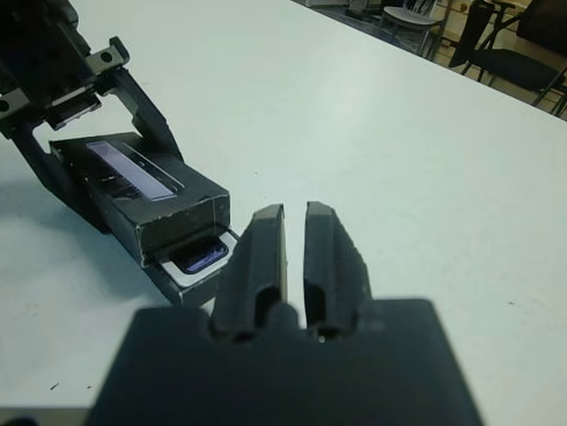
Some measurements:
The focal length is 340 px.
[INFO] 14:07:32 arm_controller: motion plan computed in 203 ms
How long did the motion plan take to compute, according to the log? The motion plan took 203 ms to compute.
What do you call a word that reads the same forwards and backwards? A word that reads the same both ways is called a palindrome.
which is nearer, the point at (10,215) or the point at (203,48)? When the point at (10,215) and the point at (203,48) are compared by distance to the camera, the closer is the point at (10,215).
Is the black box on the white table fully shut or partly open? Partly open.
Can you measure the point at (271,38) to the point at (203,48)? As the crow flies, the point at (271,38) to the point at (203,48) is 11.4 cm.
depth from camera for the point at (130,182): The camera is separated from the point at (130,182) by 19.4 cm.
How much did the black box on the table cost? Can't tell from the photo.
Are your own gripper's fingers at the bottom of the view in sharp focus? No, they're somewhat blurry.
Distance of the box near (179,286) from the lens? The picture puts the box near (179,286) at a depth of 17.0 cm.
